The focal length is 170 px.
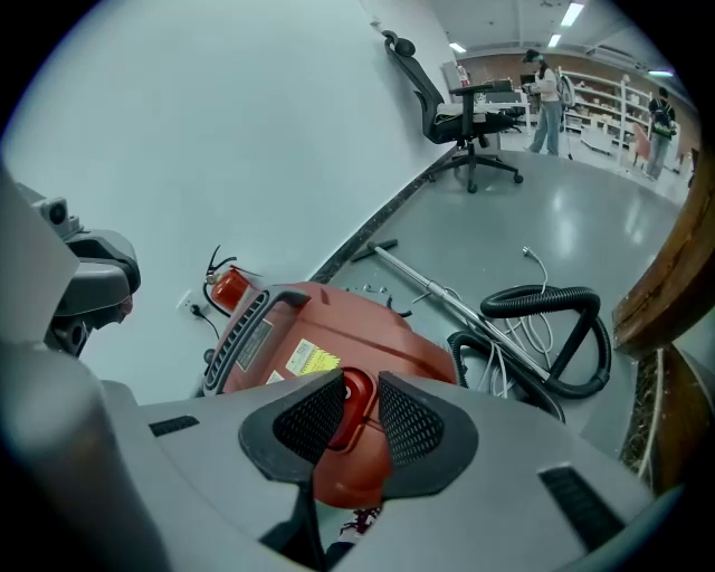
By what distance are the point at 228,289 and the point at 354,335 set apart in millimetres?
526

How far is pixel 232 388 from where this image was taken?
147 mm

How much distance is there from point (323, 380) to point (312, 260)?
2.425 ft

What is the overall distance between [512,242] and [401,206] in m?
0.743

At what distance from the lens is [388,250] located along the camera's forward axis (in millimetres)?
855

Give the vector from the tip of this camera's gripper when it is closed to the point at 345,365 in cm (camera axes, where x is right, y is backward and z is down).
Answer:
(-0.4, -2.3, 1.1)

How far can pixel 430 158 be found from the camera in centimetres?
117.2

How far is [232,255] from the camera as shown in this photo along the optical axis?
0.535 m

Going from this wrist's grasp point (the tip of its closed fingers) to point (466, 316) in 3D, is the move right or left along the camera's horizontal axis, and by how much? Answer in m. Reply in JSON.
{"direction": "right", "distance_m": 0.326}

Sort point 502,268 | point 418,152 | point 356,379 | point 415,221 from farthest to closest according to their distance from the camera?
point 418,152 → point 415,221 → point 502,268 → point 356,379

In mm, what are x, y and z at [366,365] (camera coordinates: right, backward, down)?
(6, -128, 63)

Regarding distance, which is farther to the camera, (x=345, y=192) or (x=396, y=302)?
(x=345, y=192)

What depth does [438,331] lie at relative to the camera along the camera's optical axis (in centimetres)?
52.0

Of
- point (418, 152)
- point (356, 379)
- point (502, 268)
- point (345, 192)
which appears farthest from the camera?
point (418, 152)

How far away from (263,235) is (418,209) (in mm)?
907

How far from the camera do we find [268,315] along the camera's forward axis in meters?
0.180

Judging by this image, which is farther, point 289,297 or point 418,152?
point 418,152

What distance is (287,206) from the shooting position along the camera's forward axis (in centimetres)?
61.8

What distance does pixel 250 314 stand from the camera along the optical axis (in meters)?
0.141

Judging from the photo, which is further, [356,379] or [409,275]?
[409,275]

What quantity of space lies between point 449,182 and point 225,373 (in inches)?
60.03

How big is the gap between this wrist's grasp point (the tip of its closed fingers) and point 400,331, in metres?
0.052

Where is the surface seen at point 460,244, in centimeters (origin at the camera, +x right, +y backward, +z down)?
(46.2, -68.8, -19.7)

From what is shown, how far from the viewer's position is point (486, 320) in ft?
1.351

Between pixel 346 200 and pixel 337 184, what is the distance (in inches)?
3.61

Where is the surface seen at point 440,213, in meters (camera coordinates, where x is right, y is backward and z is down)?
(0.473, -0.880, -0.427)

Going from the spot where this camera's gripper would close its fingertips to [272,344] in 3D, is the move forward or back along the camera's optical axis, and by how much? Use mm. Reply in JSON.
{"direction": "forward", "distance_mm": 50}
